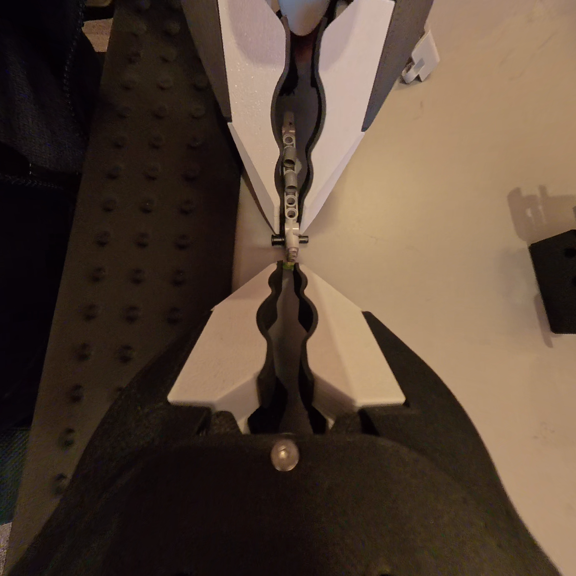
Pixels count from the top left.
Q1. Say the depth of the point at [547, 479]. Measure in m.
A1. 0.133 m.

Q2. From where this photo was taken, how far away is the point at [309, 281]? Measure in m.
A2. 0.113 m.

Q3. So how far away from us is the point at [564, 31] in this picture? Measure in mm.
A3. 182 mm.

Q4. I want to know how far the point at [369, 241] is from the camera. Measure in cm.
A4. 16.0 cm.

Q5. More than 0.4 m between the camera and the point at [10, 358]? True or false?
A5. False.

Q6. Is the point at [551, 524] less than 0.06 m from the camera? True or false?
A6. False.

